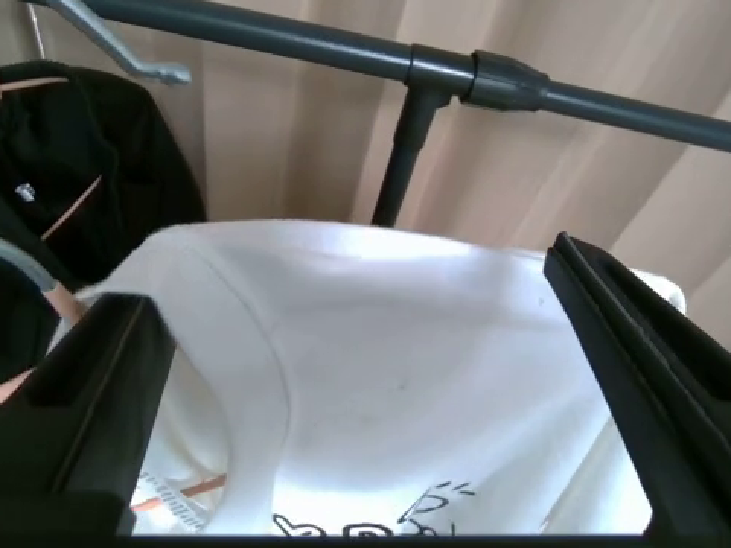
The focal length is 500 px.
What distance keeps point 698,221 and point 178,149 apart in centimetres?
70.5

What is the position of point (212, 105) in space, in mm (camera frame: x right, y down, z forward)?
(-187, -205, 592)

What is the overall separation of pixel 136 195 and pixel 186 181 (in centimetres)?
11.6

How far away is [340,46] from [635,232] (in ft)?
1.88

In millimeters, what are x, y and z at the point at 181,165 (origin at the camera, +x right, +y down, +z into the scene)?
(-241, -143, 636)

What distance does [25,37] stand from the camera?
1.721ft

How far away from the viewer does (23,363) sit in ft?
1.31

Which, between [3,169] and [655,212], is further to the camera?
[655,212]

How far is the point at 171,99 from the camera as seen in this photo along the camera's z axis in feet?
1.93

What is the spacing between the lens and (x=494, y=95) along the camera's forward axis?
1.056 ft

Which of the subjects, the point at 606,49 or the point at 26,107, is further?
the point at 606,49

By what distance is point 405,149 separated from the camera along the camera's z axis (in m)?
0.36

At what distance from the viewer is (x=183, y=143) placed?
0.63 m

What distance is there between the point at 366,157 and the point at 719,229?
49.7cm

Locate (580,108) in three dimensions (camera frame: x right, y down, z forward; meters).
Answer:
(0.143, -0.110, 0.337)

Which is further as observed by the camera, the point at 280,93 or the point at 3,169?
the point at 280,93

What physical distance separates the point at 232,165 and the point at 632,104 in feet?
1.57

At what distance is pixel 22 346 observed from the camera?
39.6 cm

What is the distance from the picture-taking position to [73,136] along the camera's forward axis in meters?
0.45

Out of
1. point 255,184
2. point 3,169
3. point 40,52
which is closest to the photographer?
point 3,169

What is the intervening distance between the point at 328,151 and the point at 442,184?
0.553 ft

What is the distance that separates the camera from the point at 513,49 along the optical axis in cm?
55.9

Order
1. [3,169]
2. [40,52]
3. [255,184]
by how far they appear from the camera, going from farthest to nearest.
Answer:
[255,184] > [40,52] > [3,169]
